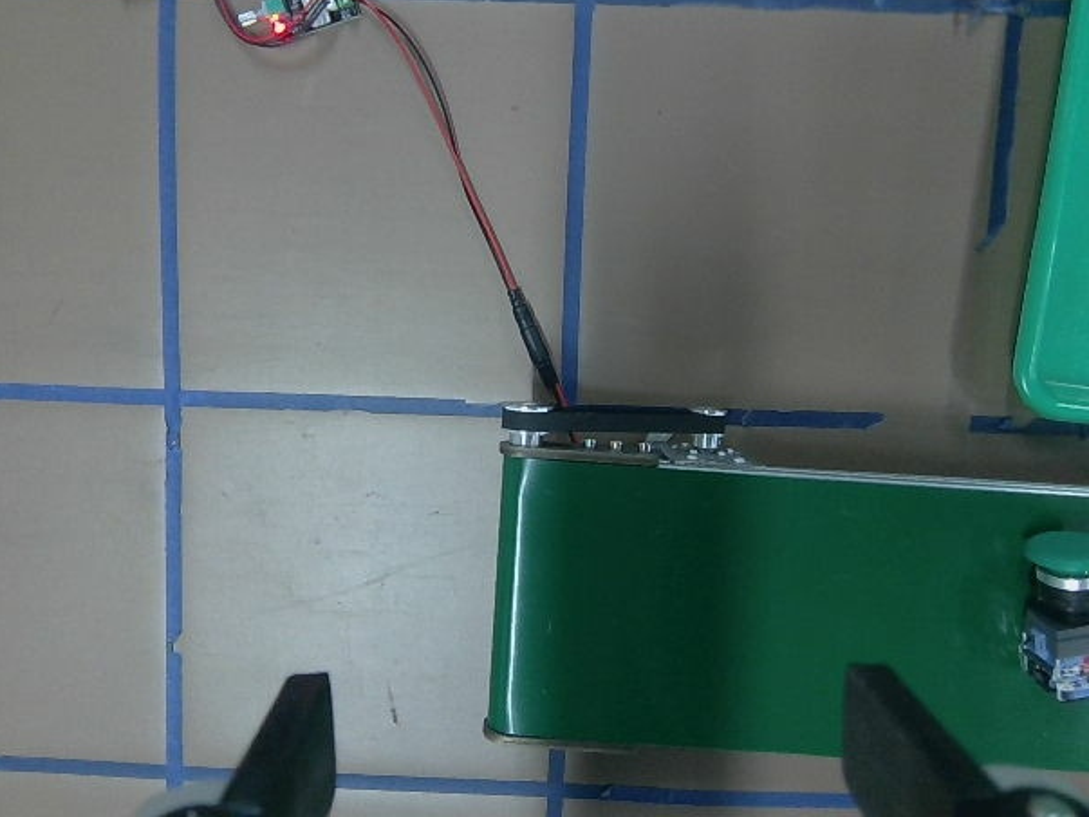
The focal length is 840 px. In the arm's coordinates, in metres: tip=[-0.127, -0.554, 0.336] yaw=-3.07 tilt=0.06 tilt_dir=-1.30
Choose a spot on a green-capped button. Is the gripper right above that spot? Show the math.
Green-capped button: at (1059, 554)
Going straight down, the gripper lands at: (551, 469)
Error right in the image ≈ 0.258 m
Error up in the image ≈ -0.050 m
Image right, in the arm's axes = (cos(yaw), sin(yaw)) = (cos(-3.07), sin(-3.07)) = (-0.997, -0.072)
Image up, in the arm's axes = (-sin(yaw), cos(yaw)) = (0.072, -0.997)
Move = error right × image right + error up × image up = 0.258 × (-0.997, -0.072) + (-0.050) × (0.072, -0.997) = (-0.261, 0.031) m
New position = tip + move = (-0.127, -0.554) + (-0.261, 0.031) = (-0.388, -0.523) m
Length of the move = √((-0.261)² + 0.031²) = 0.263 m
Lined up (within 0.02 m)? 0.263 ≥ 0.02, so no
